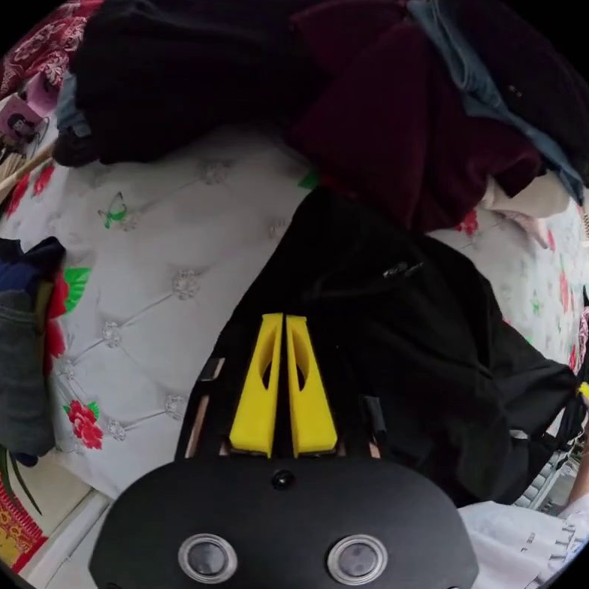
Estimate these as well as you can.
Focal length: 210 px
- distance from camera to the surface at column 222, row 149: 22.8 cm
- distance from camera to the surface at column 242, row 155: 23.0 cm
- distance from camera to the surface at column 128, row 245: 20.8 cm
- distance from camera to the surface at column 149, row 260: 21.0 cm
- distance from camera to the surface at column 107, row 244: 20.4 cm
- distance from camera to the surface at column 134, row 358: 19.9 cm
